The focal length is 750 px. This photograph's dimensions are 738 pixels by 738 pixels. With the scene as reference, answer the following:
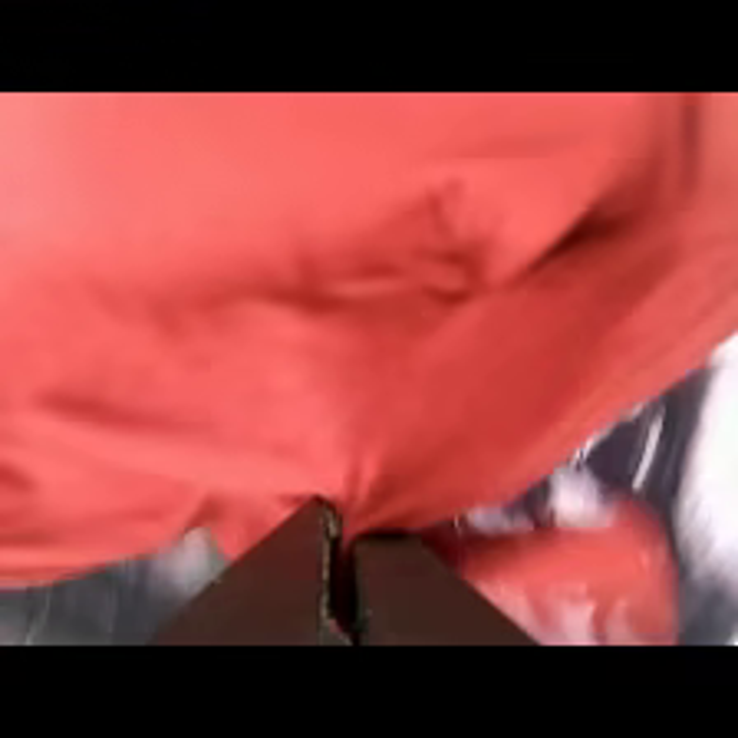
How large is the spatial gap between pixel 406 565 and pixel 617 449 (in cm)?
19.1

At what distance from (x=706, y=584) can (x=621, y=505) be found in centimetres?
4.1

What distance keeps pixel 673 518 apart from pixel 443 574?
200 mm

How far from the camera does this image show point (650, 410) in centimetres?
27.7

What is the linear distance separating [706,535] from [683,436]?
0.128 ft

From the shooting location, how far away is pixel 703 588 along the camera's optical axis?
0.286m

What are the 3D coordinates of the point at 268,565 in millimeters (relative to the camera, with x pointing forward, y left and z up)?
(122, 8, -25)

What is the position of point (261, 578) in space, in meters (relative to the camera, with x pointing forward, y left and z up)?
(0.117, 0.009, -0.026)

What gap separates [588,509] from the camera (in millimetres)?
300

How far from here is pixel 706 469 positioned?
0.272 m

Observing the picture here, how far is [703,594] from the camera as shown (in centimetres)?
28.7

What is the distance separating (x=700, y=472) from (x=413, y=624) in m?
0.210

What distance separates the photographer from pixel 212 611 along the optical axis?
0.346ft

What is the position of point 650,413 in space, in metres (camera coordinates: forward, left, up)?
(0.277, -0.121, -0.001)

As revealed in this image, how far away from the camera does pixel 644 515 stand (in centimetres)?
29.0

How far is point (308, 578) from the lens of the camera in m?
0.119

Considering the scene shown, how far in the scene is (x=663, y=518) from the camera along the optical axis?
28.6cm
